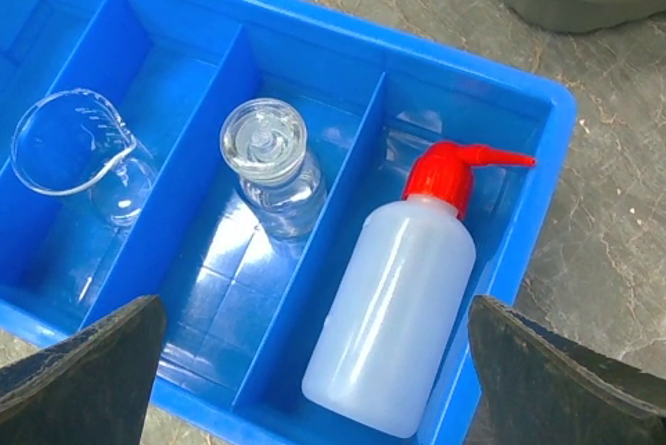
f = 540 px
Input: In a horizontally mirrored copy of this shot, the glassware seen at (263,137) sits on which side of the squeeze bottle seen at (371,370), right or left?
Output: right
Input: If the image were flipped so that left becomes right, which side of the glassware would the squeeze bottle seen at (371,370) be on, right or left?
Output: left
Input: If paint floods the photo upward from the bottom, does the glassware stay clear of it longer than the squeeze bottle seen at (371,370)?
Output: yes
